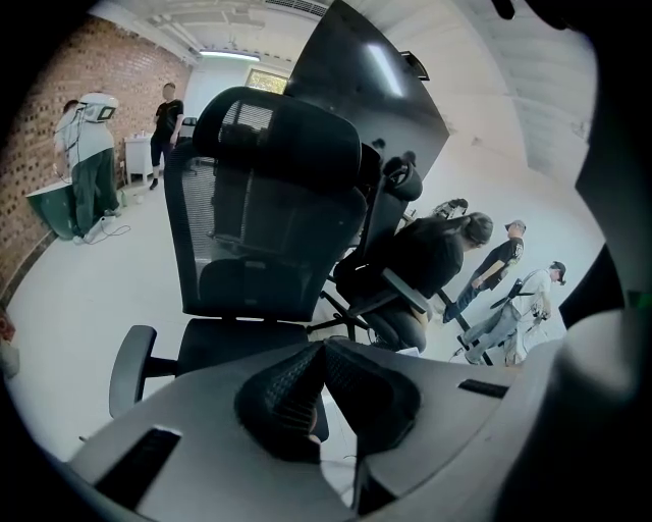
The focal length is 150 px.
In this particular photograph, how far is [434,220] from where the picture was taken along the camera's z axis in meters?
0.59

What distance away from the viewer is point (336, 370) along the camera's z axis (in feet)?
0.28

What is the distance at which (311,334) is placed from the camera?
3.792ft

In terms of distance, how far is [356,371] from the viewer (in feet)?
0.23

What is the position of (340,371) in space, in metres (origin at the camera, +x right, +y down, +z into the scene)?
(0.009, 0.068, 0.081)

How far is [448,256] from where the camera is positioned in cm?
51.5

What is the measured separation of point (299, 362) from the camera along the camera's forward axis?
7.8 cm

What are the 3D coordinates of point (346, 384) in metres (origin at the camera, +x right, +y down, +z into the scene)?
(0.013, 0.074, 0.076)

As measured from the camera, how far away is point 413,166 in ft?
1.86

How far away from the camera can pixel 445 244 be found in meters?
0.52

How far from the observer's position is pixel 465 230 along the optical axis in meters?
0.53
